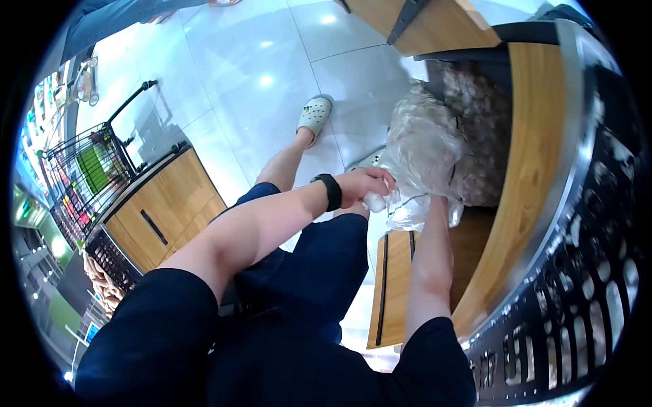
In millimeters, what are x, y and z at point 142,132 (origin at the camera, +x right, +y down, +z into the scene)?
(-1677, -638, 1197)

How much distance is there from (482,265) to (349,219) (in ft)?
1.424

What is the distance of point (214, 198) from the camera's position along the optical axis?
1300 millimetres

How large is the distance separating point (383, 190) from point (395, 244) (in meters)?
0.814

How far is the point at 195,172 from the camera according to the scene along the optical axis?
1.171 m

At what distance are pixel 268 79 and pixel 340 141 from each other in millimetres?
462

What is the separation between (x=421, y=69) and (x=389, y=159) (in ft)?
1.841

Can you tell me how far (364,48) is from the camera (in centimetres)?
63.8

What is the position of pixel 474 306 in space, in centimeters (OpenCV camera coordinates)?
(25.7, 18.3, 26.9)

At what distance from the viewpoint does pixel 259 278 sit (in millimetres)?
417

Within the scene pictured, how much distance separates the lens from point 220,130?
40.76 inches

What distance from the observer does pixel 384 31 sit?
1.739 ft

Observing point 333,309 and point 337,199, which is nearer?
point 337,199

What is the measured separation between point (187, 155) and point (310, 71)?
0.958m

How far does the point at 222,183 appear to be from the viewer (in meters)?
1.275

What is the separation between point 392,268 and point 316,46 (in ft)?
3.616

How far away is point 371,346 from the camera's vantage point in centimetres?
74.4

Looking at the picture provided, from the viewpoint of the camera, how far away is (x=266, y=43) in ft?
2.266

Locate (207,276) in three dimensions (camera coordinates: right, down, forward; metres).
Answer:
(-0.131, 0.078, 0.184)
